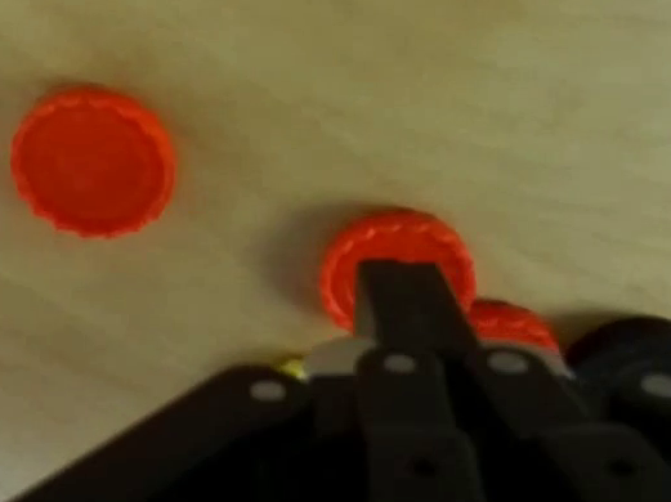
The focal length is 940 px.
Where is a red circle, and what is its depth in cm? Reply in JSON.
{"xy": [94, 164], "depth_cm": 18.1}
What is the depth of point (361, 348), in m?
0.152
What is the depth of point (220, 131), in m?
0.182
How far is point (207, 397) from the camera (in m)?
0.119
